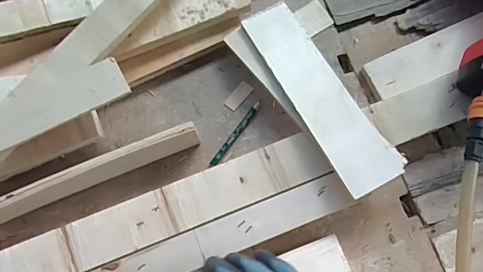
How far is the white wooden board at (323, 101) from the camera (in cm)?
38.5
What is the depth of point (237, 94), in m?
0.43
